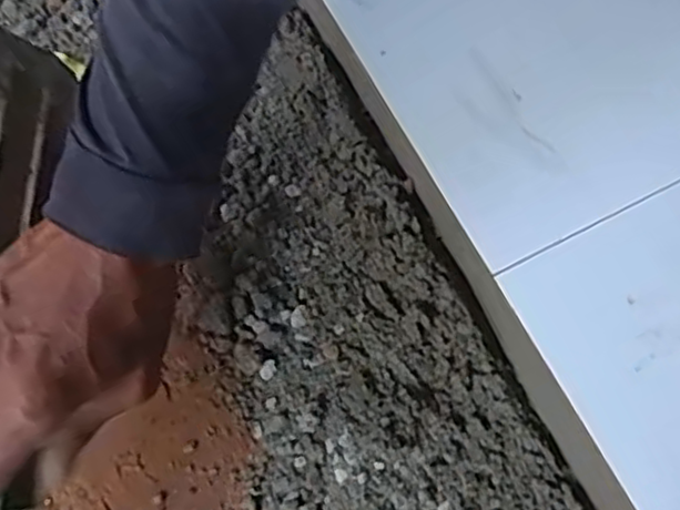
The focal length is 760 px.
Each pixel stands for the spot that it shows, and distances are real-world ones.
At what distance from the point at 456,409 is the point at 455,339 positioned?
1.75 inches

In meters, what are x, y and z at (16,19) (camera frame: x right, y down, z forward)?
(-0.253, -0.185, 0.602)

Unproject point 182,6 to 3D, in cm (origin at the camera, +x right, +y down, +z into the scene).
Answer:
(-6.7, -10.6, 32.5)

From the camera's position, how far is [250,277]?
20.69 inches

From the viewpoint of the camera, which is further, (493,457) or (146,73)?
(493,457)

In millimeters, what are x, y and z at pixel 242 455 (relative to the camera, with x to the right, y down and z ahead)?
(-61, 127, 490)

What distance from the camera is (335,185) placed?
0.542 metres

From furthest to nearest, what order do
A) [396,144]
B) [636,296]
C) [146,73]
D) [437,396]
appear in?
1. [396,144]
2. [437,396]
3. [636,296]
4. [146,73]

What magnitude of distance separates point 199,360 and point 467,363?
0.581 ft

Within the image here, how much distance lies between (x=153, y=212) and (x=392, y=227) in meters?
0.209

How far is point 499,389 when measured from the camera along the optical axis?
1.594 feet

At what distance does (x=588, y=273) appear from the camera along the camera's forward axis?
17.91 inches

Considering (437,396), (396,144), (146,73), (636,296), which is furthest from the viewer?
(396,144)

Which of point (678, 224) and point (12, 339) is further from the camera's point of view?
point (678, 224)

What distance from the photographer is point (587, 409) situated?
1.410 feet

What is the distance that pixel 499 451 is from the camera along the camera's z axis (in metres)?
0.479

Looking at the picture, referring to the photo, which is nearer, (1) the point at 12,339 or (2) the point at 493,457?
(1) the point at 12,339

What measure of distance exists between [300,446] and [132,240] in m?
0.194

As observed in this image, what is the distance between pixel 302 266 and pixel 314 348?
0.059 metres

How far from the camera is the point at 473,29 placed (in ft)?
2.024

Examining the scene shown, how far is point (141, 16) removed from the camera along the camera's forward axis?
327 mm

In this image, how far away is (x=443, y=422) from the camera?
0.485 meters

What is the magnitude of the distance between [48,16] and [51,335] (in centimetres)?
35.8
